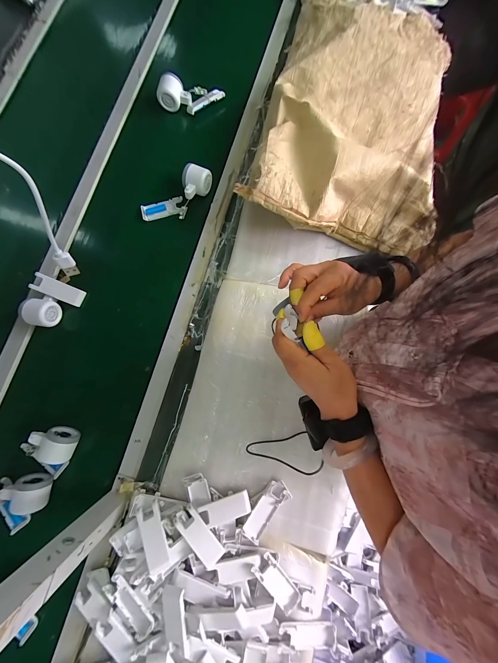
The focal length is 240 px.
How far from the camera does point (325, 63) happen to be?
1.819ft

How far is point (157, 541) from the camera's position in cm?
42.3

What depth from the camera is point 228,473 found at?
0.50 m

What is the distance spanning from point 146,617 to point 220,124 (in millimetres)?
1117

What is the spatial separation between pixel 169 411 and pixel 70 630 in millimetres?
422

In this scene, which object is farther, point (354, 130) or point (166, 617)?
point (354, 130)

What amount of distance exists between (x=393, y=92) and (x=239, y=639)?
1146 mm

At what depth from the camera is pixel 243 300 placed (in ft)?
1.80

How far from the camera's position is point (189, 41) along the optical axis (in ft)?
3.45

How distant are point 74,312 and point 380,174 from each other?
0.73 metres

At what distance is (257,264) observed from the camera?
1.888 ft

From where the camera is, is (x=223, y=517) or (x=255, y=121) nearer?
(x=223, y=517)

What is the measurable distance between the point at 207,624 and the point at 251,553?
112mm

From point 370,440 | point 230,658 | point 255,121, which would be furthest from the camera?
point 255,121

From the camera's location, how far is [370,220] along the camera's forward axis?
0.55 m

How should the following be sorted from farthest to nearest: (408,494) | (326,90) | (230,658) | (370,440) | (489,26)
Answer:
(489,26) → (326,90) → (230,658) → (370,440) → (408,494)

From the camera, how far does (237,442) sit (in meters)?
0.51

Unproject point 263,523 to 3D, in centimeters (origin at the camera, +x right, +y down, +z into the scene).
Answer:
(2.8, 36.4, 46.2)

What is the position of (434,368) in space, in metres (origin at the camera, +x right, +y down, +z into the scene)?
(0.170, 0.034, 0.224)

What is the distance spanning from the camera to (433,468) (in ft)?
0.66

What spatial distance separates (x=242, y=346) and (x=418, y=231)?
0.45m

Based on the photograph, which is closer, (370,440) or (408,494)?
(408,494)

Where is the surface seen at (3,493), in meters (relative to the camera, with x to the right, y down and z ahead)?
(-0.472, 0.312, 0.468)
